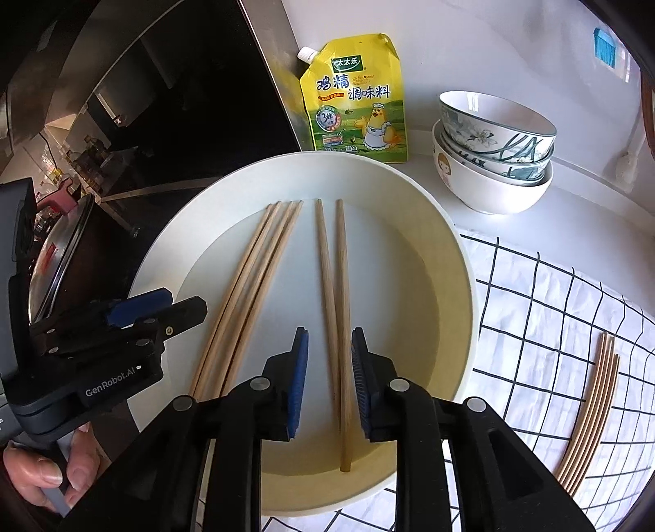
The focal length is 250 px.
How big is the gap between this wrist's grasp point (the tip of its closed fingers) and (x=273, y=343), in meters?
0.08

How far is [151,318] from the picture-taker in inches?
4.45

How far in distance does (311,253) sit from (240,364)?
4.60 inches

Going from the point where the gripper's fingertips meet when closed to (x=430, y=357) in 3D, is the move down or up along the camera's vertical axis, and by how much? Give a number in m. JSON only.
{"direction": "down", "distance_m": 0.020}

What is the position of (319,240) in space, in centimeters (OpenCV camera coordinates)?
(-0.9, -3.6, 23.2)

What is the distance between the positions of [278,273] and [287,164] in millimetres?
107

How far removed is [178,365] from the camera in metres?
0.21

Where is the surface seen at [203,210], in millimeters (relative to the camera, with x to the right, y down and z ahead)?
(-135, -73, 240)

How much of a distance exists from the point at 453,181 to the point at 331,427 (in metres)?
0.23

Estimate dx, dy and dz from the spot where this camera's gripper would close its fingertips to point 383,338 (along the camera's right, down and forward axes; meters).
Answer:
(0.040, 0.007, 0.051)

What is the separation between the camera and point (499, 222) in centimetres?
23.0

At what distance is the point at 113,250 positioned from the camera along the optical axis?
0.21 meters

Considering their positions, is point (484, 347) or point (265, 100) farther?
point (265, 100)

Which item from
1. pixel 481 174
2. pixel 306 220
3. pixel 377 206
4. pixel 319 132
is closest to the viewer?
pixel 481 174

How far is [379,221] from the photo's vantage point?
8.95 inches

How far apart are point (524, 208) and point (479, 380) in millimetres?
166

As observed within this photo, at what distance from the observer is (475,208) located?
22.4cm

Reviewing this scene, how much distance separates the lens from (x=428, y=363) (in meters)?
0.17

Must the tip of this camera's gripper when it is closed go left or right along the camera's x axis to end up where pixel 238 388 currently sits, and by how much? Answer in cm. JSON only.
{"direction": "left", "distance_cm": 3.0}

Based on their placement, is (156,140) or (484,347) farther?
(156,140)

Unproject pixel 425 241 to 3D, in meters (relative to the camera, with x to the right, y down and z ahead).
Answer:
(0.075, -0.029, 0.185)

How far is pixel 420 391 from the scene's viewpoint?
0.07m

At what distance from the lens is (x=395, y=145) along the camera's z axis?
27.9 cm

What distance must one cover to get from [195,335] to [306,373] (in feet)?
0.40

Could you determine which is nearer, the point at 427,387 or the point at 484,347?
the point at 427,387

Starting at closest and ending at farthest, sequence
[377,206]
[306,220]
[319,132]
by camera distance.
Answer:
[377,206]
[306,220]
[319,132]

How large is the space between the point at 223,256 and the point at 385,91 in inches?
10.42
